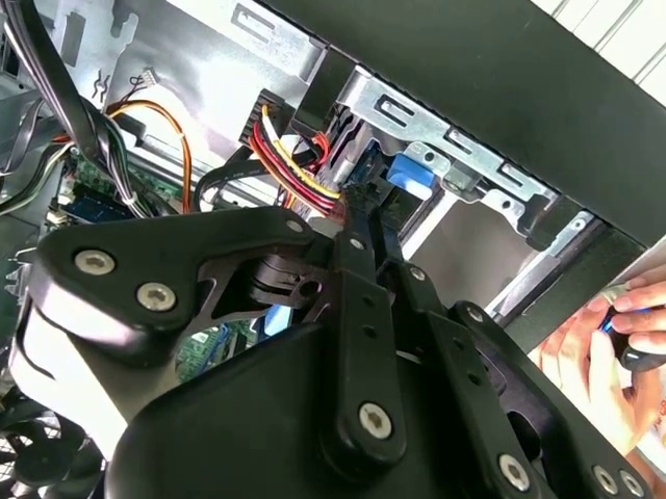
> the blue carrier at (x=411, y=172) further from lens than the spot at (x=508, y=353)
Yes
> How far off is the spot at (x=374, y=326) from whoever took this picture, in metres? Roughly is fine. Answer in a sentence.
Looking through the camera, the spot at (x=374, y=326) is about 0.08 metres away.
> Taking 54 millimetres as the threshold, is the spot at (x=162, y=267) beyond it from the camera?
Yes
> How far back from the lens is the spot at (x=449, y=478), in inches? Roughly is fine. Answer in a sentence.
The camera is separated from the spot at (x=449, y=478) by 3 inches.
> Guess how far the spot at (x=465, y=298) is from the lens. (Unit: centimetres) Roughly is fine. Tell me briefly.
The spot at (x=465, y=298) sits 22 centimetres from the camera.
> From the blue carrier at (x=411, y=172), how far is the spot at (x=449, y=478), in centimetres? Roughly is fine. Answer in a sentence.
Taking depth into account, the blue carrier at (x=411, y=172) and the spot at (x=449, y=478) are 10 centimetres apart.
